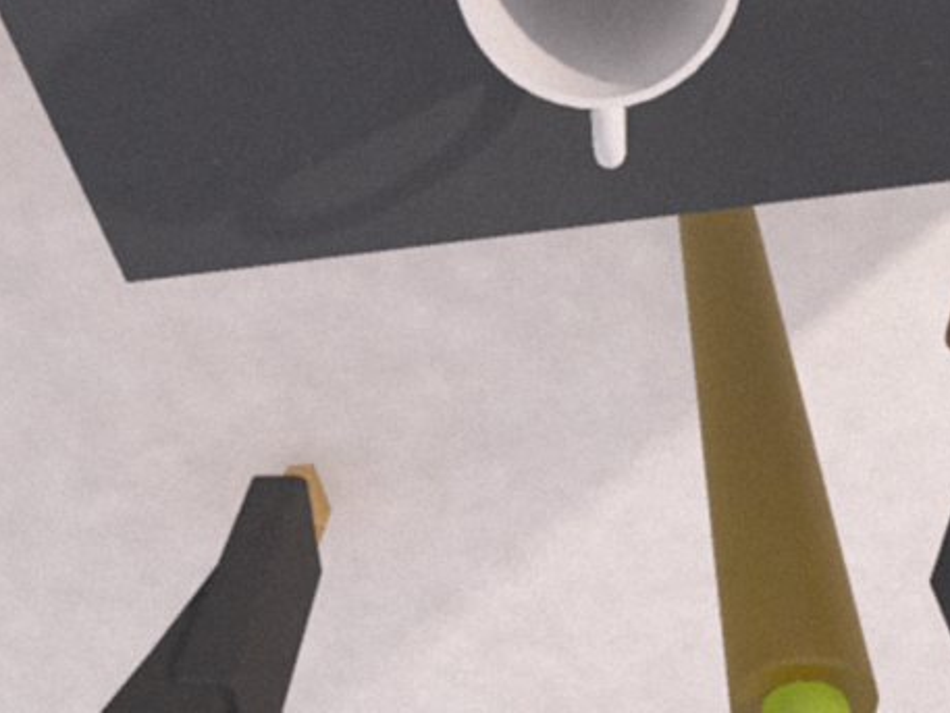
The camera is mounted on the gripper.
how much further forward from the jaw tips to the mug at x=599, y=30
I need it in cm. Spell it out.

Twenty-six centimetres

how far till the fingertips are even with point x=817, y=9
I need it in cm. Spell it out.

Thirty centimetres

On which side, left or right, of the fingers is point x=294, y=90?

Left

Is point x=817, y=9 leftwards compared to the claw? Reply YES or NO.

NO

